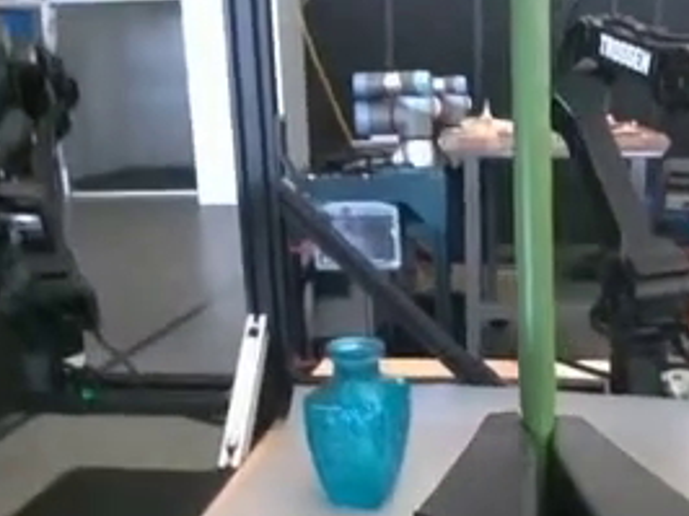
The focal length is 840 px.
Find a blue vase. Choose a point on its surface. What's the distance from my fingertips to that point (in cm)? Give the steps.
Where the fingertips would meet: at (541, 441), depth: about 10.9 cm
Blue vase: at (361, 403), depth: about 62.5 cm
Forward = object depth - fingertip depth = 62.5 - 10.9 = 51.6 cm
Right of the fingertips: about -8.4 cm
Down from the fingertips: about 5.9 cm
Distance = sqrt(forward^2 + right^2 + down^2) = sqrt(51.6^2 + (-8.4)^2 + 5.9^2) = 52.6 cm
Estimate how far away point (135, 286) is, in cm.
414.8
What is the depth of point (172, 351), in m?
3.450
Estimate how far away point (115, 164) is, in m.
4.687
